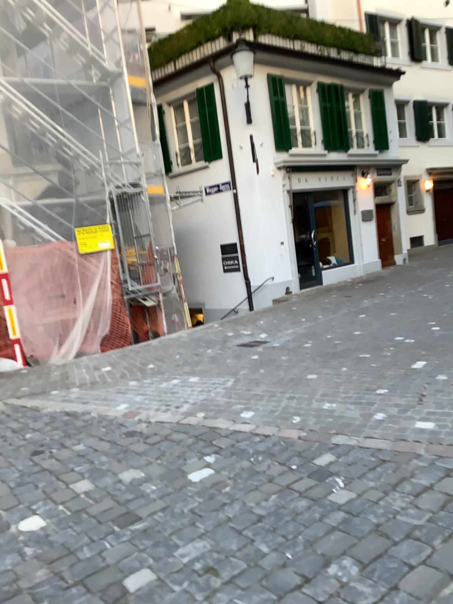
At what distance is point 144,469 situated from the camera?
3.35 meters

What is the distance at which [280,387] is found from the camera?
4809 millimetres

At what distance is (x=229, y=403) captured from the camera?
455cm

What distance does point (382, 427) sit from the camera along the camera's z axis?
3.49m

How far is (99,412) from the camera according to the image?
4.73m

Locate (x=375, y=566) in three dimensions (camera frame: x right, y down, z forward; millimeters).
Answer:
(619, 1121, 2061)

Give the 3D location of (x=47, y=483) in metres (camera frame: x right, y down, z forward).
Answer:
(-1.19, 1.25, 3.31)

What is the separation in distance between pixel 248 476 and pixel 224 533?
609 mm

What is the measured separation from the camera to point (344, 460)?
3090 mm

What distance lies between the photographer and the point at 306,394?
448cm

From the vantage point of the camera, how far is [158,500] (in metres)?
2.90

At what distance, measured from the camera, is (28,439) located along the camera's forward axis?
422 centimetres

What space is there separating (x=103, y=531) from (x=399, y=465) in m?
1.70

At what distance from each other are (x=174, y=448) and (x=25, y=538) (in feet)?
4.02

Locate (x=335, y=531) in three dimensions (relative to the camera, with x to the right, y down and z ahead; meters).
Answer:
(0.52, 1.11, 2.35)
